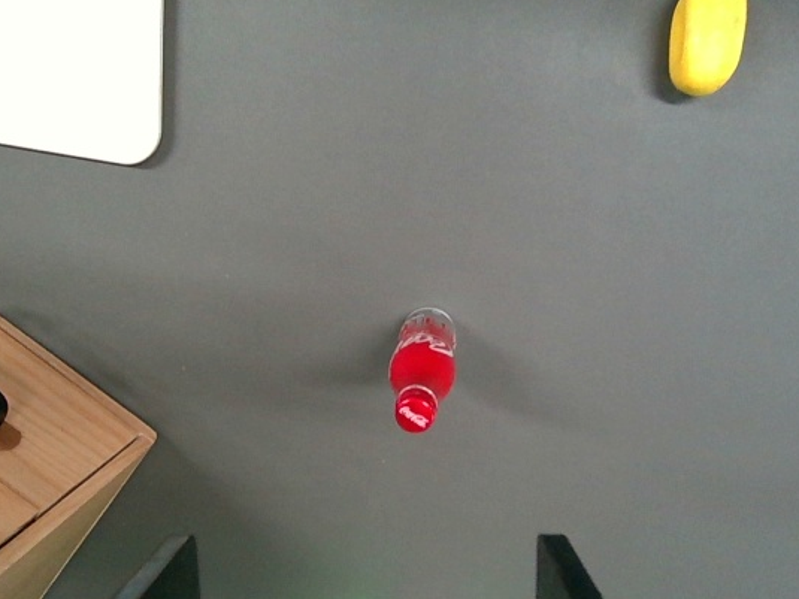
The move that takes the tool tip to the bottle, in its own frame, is 2.6 cm right, 0.9 cm up and 26.6 cm forward.
